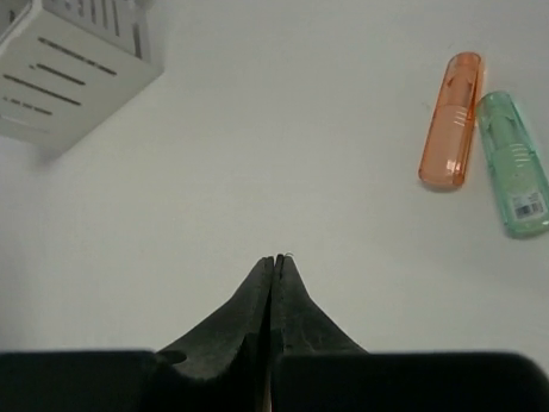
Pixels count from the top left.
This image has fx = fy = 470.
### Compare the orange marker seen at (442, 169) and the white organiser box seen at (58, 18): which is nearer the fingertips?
The orange marker.

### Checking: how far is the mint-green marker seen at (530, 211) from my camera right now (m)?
0.242 m.

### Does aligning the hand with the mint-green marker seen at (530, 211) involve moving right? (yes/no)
Yes.

